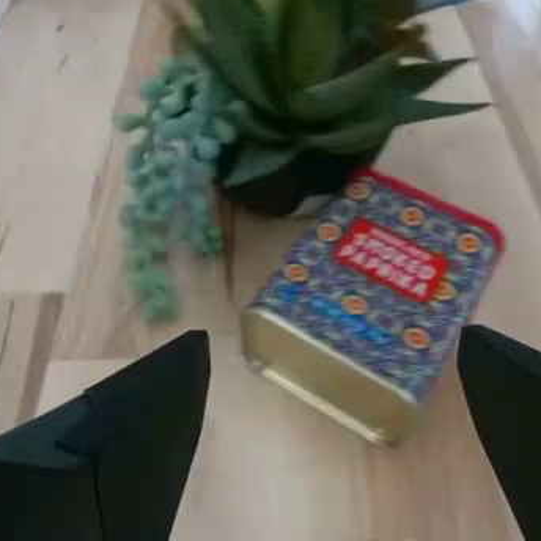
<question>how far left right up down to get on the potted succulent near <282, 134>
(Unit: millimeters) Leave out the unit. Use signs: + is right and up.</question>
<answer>(-15, 36)</answer>
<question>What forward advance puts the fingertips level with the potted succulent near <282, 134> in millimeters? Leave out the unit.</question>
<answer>97</answer>
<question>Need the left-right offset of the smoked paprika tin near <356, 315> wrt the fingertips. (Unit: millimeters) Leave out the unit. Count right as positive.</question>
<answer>10</answer>
